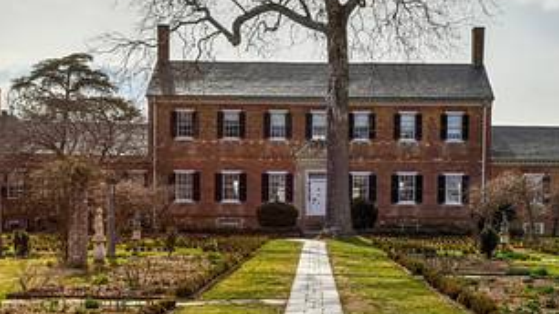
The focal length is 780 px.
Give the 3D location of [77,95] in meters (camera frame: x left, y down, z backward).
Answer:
(8.61, -2.59, -34.11)

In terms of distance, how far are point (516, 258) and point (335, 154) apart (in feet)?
26.7

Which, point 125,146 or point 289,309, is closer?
point 289,309

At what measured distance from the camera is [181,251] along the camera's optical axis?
899 inches

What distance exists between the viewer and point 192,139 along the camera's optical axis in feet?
122

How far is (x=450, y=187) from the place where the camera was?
3662 centimetres

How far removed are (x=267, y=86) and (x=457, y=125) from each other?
9263 millimetres

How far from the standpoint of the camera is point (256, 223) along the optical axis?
118 feet

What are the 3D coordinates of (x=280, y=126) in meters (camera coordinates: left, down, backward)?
(-0.07, -1.39, -36.91)

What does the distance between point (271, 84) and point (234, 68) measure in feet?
8.34

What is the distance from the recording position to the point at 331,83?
2733cm

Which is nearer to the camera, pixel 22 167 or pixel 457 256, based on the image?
pixel 457 256

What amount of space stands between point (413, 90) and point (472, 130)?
3.39 metres

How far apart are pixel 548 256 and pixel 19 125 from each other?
71.6 feet

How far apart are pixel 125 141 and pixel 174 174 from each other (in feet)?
9.02

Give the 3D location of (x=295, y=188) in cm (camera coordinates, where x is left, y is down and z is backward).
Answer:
(-75, 150, -3629)

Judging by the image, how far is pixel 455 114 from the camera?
36.9m

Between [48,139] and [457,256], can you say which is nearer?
[457,256]

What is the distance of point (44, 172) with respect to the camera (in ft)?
66.8

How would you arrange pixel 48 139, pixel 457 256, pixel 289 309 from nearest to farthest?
pixel 289 309
pixel 457 256
pixel 48 139

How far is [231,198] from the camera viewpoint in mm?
36837

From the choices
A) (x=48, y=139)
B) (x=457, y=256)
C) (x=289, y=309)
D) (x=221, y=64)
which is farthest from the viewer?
(x=221, y=64)

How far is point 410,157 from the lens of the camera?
3693 centimetres
